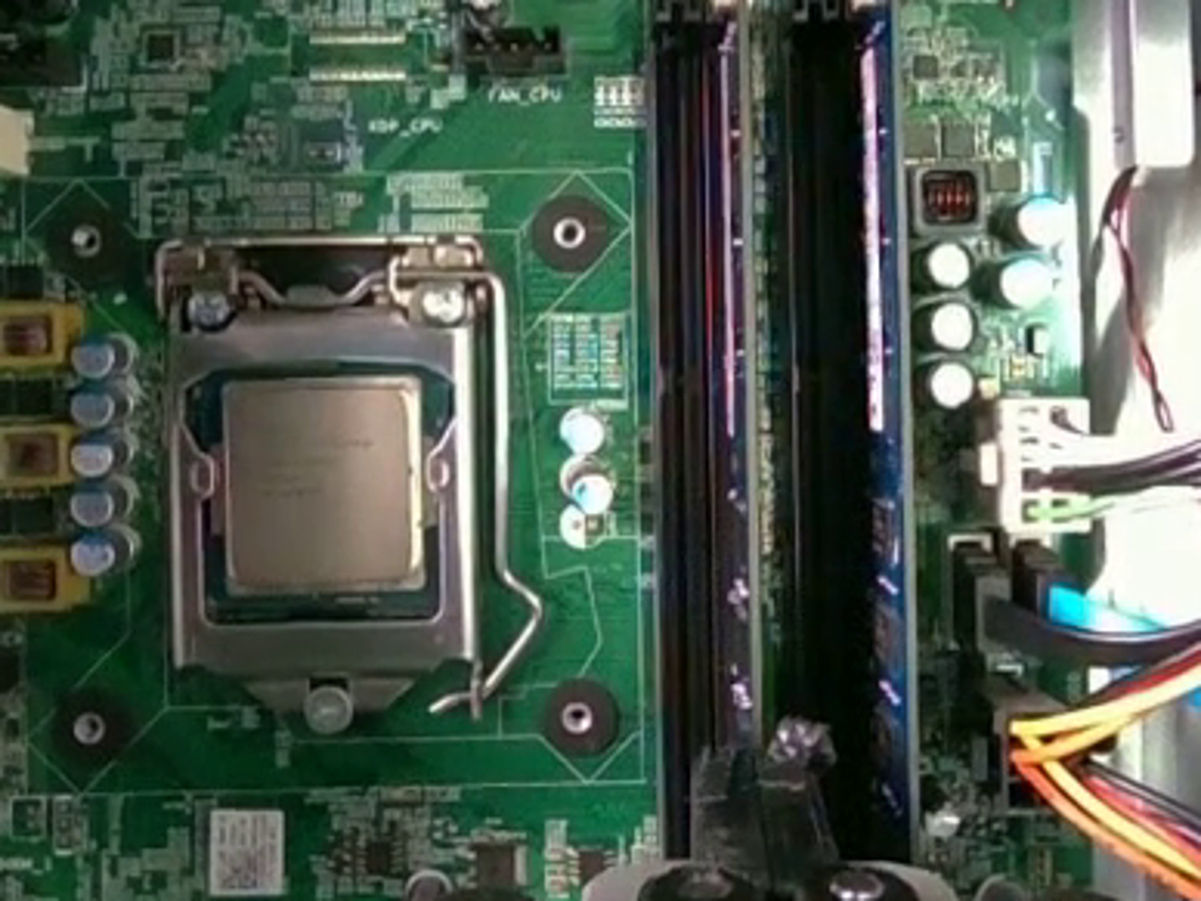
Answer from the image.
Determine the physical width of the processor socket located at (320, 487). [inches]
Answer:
Maybe 1.1in.
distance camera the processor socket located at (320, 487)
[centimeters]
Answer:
It's roughly 18.4cm from the lens.
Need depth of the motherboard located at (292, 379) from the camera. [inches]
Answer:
I'd say 7.3in.
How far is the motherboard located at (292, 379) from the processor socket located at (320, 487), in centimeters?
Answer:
1.7cm or so.
